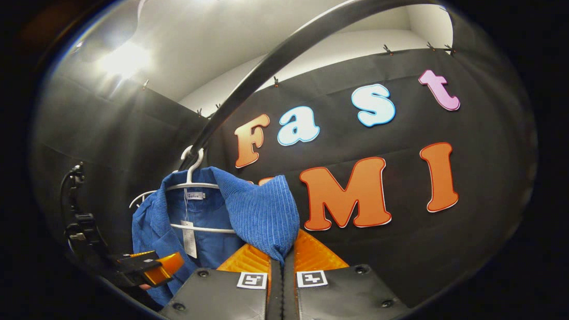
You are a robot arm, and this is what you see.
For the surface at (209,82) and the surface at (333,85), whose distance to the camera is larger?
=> surface at (209,82)
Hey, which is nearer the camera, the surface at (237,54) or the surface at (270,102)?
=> surface at (270,102)
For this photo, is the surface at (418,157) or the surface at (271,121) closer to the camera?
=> surface at (418,157)
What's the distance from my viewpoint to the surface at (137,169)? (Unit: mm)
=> 770
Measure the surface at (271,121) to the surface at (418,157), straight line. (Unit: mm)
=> 787
